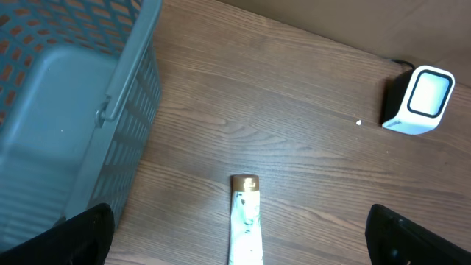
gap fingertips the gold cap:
33.9 centimetres
